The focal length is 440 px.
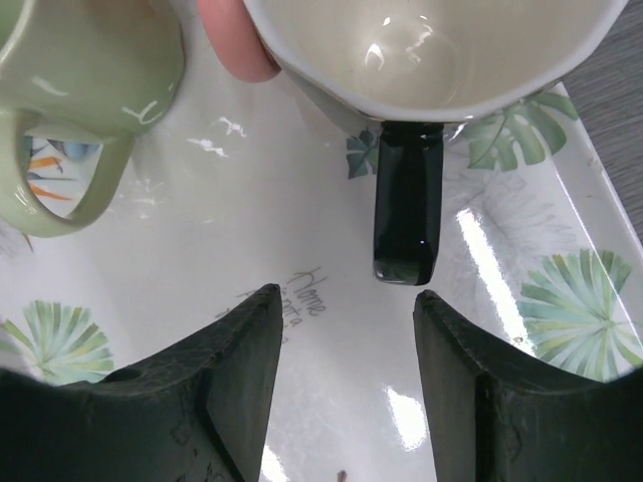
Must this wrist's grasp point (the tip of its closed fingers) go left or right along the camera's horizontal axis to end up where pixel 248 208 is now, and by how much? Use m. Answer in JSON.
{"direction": "left", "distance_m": 0.043}

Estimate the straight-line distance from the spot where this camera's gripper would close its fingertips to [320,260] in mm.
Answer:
62

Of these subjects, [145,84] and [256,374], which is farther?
[145,84]

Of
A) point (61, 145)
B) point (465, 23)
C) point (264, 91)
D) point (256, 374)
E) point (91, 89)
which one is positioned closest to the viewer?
point (256, 374)

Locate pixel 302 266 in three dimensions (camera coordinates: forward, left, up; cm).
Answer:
(21.1, 0.8, -1.2)

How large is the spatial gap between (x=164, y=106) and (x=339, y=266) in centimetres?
11.0

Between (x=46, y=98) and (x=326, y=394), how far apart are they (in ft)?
0.546

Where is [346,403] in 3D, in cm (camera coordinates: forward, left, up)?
(21.4, -1.3, -8.1)

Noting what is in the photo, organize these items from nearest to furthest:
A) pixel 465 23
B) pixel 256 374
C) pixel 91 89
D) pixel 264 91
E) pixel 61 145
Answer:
pixel 256 374 < pixel 91 89 < pixel 465 23 < pixel 264 91 < pixel 61 145

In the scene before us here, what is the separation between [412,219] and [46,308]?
0.210 meters

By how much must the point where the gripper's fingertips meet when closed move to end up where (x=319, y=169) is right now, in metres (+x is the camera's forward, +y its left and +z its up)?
(0.057, 0.009, 0.054)

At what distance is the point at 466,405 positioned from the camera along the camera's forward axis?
0.079 m

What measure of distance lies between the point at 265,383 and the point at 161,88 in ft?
0.458

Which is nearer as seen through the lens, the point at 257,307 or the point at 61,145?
the point at 257,307

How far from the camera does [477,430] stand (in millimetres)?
71

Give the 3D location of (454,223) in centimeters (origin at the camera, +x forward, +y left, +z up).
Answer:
(19.7, -6.2, 0.8)

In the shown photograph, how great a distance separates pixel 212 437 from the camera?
0.079 meters

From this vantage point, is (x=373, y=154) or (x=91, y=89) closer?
(x=91, y=89)

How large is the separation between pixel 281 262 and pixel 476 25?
0.136m

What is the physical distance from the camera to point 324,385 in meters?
0.215

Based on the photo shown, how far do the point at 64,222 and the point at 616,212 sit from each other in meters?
0.212

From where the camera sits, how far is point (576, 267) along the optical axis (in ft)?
0.622

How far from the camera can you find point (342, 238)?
8.12 inches

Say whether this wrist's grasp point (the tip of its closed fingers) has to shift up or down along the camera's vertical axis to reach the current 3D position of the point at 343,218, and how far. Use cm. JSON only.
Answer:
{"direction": "up", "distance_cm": 3.0}

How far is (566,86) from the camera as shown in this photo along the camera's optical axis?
0.618ft

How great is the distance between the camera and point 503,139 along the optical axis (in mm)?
190

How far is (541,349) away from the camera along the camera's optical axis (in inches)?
7.72
